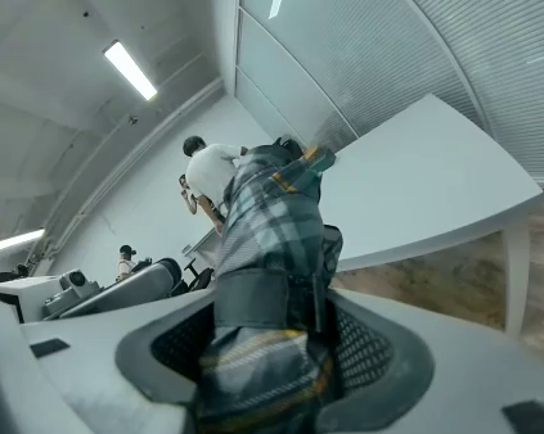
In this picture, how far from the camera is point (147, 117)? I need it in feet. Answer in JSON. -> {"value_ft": 9.6}
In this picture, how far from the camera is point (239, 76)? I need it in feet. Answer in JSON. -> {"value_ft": 7.8}
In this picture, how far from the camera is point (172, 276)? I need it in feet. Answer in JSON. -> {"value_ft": 0.6}
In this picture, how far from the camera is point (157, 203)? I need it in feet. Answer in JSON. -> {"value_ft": 10.6}
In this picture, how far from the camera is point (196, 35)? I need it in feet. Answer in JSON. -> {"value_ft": 7.1}
